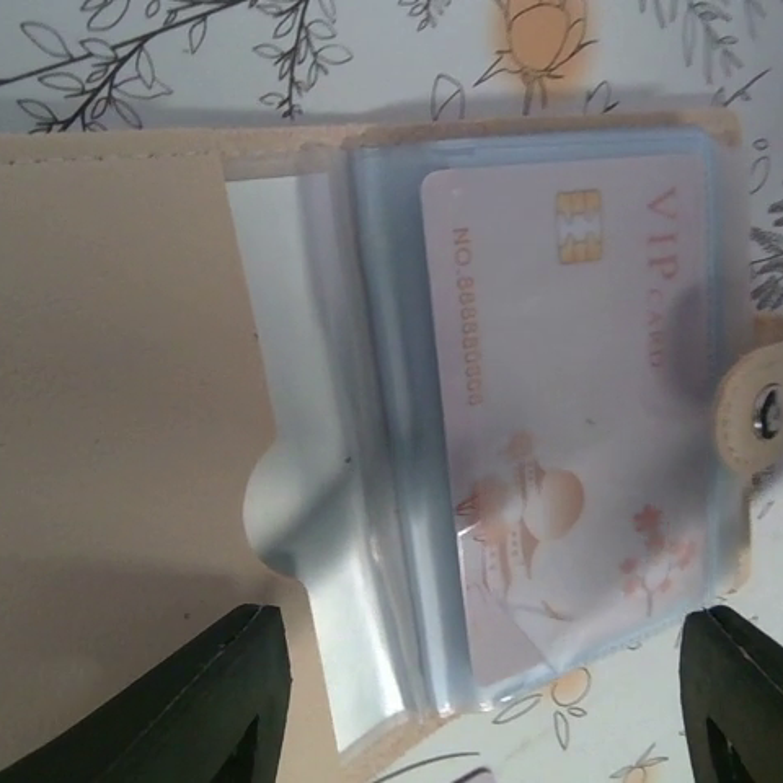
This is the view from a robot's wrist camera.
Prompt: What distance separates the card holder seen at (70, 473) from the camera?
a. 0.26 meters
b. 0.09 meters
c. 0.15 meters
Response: b

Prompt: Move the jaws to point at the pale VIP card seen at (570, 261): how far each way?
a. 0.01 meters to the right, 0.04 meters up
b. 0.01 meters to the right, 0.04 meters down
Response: a

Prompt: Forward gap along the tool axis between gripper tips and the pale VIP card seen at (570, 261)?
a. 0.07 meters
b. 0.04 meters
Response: b

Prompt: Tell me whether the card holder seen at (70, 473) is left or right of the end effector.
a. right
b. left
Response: b

